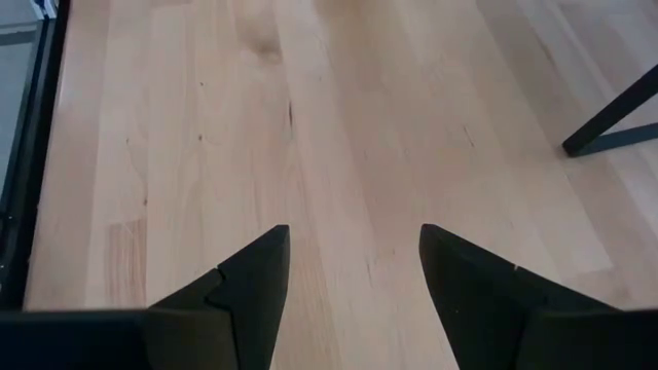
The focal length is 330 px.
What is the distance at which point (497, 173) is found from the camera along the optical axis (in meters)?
0.303

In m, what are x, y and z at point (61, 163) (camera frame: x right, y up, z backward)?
(-0.245, 0.018, -0.305)

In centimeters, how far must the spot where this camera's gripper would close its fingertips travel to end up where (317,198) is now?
18.4

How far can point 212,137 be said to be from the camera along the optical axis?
0.316 metres

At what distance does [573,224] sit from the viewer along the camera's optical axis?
0.284m

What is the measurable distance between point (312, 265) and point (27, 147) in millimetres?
287

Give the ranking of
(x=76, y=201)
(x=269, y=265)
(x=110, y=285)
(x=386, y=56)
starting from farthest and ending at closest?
(x=386, y=56) > (x=76, y=201) > (x=110, y=285) > (x=269, y=265)

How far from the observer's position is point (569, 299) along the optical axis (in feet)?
0.206

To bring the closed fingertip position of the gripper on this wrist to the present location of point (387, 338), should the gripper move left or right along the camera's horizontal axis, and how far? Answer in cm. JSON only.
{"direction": "right", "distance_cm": 3.4}

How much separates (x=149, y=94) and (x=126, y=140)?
54 mm

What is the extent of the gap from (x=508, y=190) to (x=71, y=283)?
373 millimetres

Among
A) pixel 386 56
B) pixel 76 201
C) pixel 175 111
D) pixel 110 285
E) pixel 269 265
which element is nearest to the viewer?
pixel 269 265

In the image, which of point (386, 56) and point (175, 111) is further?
point (386, 56)

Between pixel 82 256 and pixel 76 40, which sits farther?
pixel 76 40

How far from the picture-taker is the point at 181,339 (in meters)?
0.040

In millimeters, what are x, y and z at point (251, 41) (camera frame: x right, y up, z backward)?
(-83, 155, -363)

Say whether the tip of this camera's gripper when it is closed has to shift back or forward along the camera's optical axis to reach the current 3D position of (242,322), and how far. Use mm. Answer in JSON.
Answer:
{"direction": "back", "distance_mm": 48}

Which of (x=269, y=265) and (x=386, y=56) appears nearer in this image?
(x=269, y=265)

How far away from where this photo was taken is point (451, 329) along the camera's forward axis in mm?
87

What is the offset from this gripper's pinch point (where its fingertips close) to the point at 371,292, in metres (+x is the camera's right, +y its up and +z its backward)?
(0.024, -0.067, -0.152)

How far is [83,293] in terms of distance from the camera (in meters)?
0.260

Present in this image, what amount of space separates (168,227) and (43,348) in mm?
268

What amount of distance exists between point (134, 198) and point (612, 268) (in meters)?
0.405

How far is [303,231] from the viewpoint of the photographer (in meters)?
0.280

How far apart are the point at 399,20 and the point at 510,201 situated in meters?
0.233

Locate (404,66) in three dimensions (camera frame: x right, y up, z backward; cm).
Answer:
(8.1, 12.3, -35.1)

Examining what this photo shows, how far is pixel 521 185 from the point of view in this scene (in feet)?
0.978
